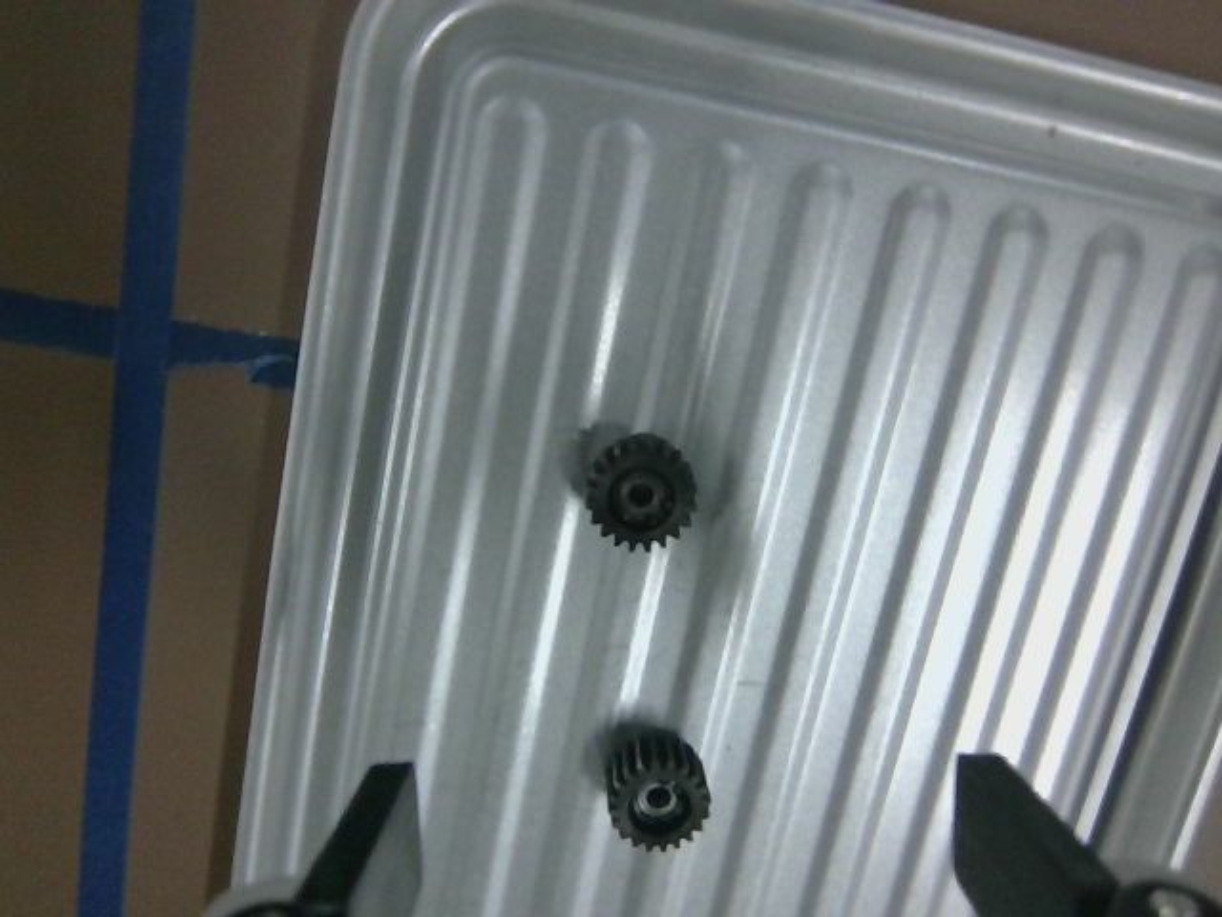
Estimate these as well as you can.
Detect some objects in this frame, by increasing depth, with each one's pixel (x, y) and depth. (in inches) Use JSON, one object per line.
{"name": "blue tape", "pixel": [153, 197], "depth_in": 6.6}
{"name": "blue tape", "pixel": [50, 323], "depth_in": 6.8}
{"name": "black gear", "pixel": [640, 490], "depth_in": 6.9}
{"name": "silver metal tray", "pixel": [718, 428], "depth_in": 7.1}
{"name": "black gear", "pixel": [655, 784], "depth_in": 7.4}

